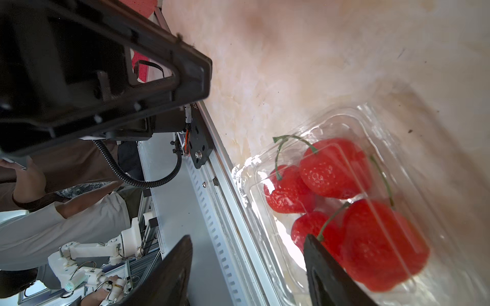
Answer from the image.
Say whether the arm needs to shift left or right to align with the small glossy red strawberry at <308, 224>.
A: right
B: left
A
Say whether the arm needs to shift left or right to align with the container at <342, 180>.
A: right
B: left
A
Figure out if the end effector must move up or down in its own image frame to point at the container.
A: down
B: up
B
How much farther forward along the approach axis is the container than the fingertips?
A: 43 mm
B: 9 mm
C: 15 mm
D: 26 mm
D
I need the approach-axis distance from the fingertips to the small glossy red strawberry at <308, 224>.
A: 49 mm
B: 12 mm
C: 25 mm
C
